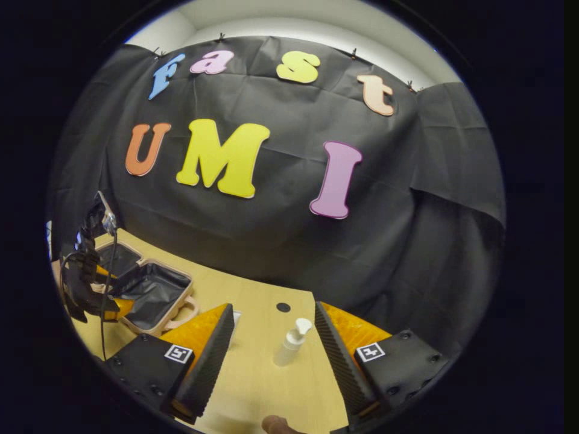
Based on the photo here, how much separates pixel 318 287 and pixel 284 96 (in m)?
0.964

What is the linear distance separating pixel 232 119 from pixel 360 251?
32.69 inches

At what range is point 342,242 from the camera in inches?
29.49

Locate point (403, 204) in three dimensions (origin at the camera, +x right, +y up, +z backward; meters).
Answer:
(0.532, 0.067, -0.766)

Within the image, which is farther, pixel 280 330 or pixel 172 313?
pixel 280 330

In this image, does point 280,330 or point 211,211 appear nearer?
point 280,330

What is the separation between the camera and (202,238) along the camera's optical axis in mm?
727

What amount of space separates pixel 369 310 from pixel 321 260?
19.14 inches

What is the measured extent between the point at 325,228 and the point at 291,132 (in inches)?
17.63

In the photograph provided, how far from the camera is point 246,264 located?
0.757 meters

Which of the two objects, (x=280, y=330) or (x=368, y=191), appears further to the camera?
(x=368, y=191)

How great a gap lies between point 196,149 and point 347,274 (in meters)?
0.894

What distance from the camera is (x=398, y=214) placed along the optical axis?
2.533 feet

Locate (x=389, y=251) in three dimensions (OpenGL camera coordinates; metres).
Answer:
(0.466, -0.175, -0.781)

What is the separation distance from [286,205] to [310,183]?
12.7 cm

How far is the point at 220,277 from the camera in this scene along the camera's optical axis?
0.711 metres

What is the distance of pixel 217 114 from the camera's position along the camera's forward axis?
0.651 metres

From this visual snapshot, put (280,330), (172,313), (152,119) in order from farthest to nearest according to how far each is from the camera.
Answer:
(152,119)
(280,330)
(172,313)

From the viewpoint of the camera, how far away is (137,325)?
0.990ft

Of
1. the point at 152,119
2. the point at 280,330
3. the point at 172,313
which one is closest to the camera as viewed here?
the point at 172,313

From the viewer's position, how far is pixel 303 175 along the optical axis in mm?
672

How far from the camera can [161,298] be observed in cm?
45.4

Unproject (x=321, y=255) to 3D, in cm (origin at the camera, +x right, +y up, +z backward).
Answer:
(13.4, -17.9, -75.4)
